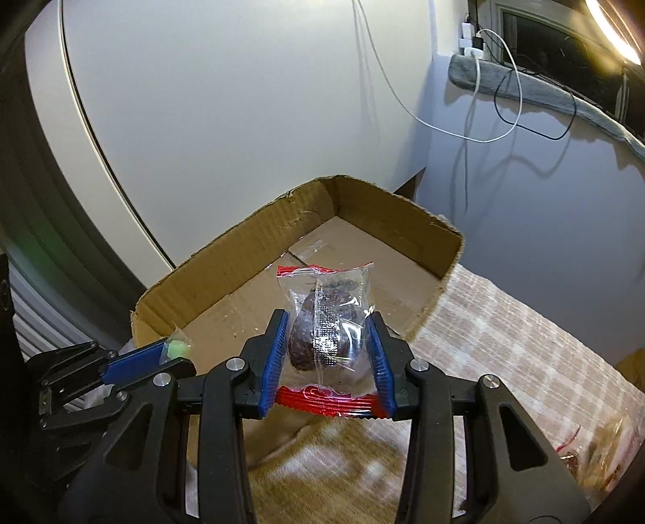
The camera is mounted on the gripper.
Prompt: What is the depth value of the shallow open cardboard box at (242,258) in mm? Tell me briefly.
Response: Around 238 millimetres.

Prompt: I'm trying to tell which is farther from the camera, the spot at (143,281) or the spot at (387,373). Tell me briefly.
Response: Probably the spot at (143,281).

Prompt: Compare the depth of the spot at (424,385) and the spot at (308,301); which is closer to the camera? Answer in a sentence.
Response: The spot at (424,385) is nearer.

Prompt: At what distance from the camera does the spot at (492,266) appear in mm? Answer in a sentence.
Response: I'd estimate 611 millimetres.

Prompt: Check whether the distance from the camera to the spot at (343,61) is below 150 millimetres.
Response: no

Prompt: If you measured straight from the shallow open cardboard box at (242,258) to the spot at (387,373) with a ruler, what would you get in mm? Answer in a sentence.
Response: My estimate is 197 millimetres.

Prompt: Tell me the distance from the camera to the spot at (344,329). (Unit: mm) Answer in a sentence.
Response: The spot at (344,329) sits about 100 millimetres away.

